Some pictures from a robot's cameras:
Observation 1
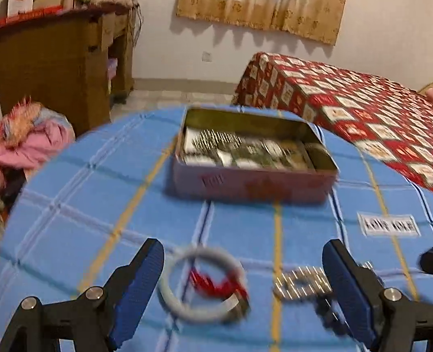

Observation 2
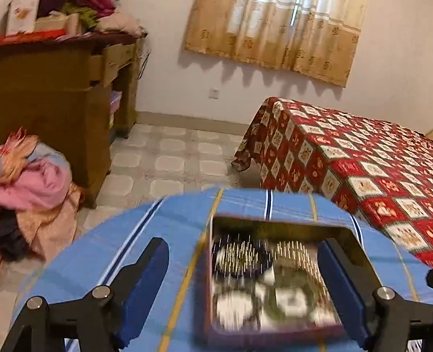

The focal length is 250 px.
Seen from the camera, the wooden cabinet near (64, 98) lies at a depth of 877 millimetres.
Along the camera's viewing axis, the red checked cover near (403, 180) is 618 millimetres out.
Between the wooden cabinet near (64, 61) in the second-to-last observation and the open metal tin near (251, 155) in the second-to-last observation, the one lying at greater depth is the wooden cabinet.
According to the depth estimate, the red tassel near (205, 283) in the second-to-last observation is 191 millimetres from the camera.
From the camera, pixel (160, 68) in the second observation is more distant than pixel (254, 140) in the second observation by 477 millimetres.
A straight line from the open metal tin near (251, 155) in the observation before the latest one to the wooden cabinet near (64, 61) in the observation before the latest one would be 1045 millimetres long.
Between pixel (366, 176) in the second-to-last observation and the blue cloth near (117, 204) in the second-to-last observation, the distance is 363 millimetres.
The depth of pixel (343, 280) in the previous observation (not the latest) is 82 millimetres.
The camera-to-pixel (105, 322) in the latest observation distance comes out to 63 millimetres.
